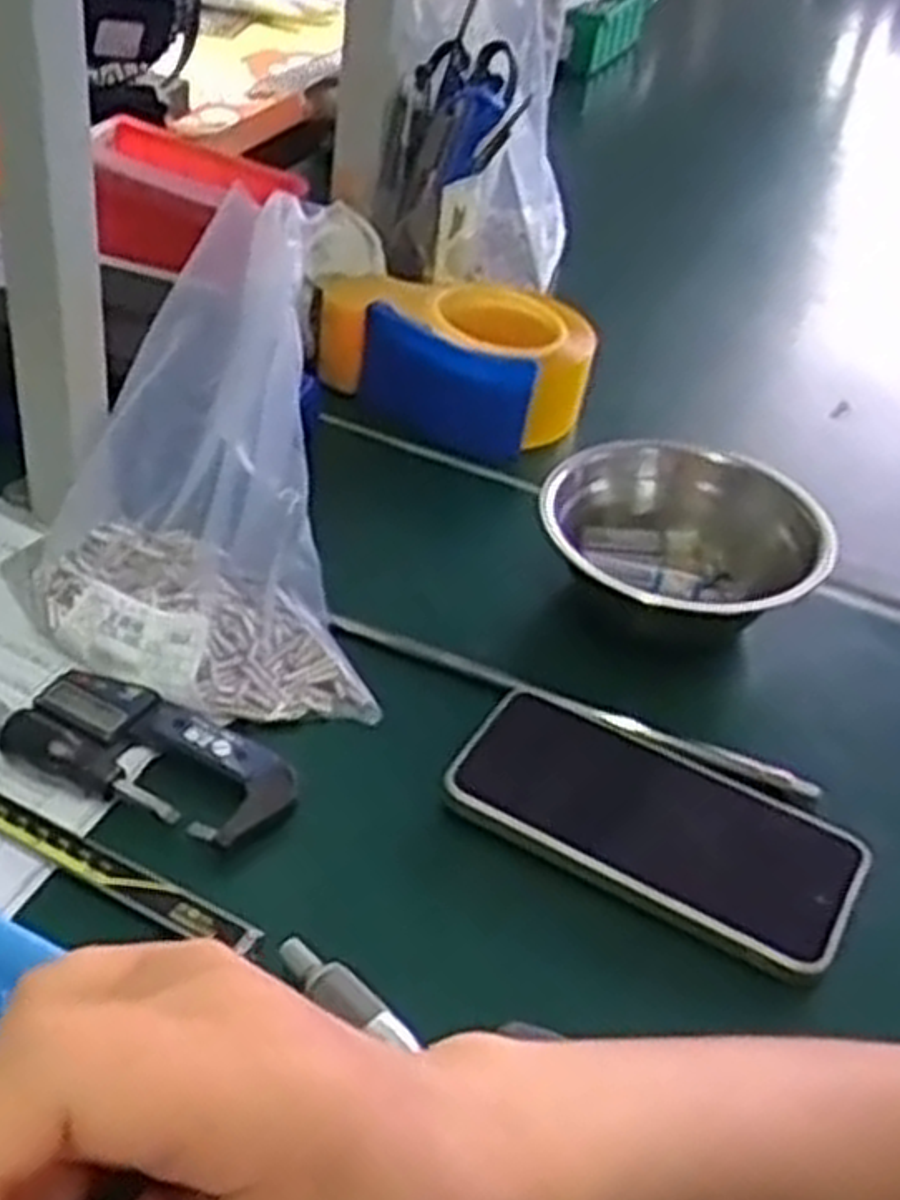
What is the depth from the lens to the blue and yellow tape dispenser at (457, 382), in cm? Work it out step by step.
Opposite edges: (317, 329), (585, 397)
Physical span across the line of sight ~ 16.3 cm
Apparent span = sqrt((585 - 317)**2 + (397 - 329)**2) = 276 px
Focal length ~ 1270 px
Depth = focal length * physical span / apparent span = 1270 * 16.3 / 276 = 75.0 cm
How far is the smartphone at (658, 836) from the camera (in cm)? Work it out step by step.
Opposite edges: (473, 735), (849, 923)
Physical span across the line of sight ~ 16.8 cm
Apparent span = sqrt((849 - 473)**2 + (923 - 735)**2) = 420 px
Depth = focal length * physical span / apparent span = 1270 * 16.8 / 420 = 50.8 cm
